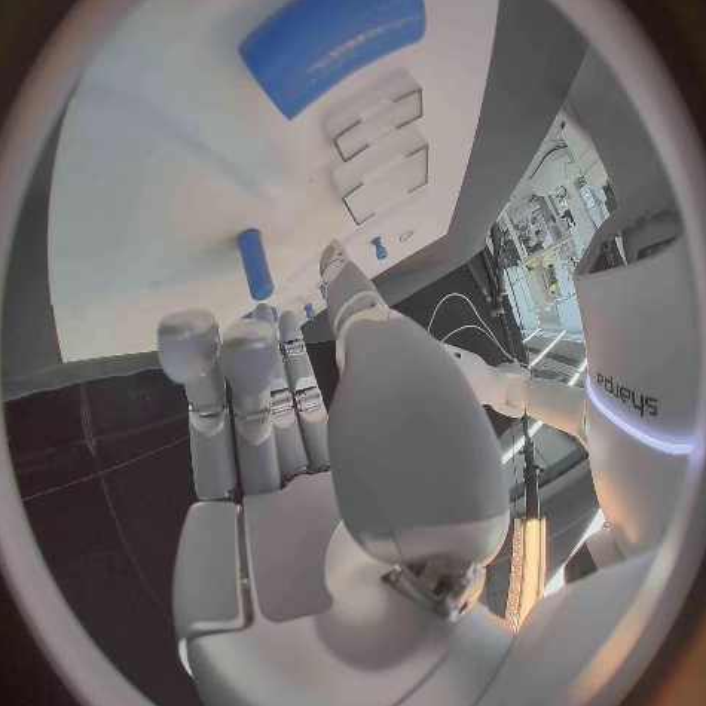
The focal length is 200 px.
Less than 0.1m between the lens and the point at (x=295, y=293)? No.
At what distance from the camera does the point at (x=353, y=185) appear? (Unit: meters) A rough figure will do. It's about 0.12m away.
